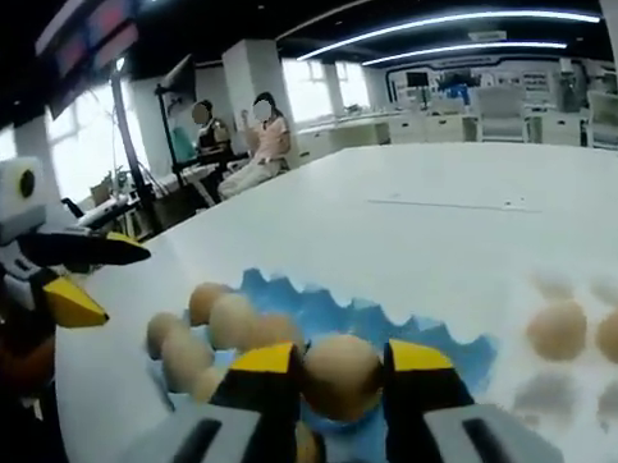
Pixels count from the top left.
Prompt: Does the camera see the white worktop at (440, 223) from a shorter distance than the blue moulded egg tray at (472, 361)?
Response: Nope.

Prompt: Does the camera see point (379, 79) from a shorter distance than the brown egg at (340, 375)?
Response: Nope.

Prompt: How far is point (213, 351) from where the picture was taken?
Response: 17.0 centimeters.

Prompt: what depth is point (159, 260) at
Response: 45.7 centimeters.

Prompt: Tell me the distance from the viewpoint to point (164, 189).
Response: 180.0 centimeters.

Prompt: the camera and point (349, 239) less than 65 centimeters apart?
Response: Yep.

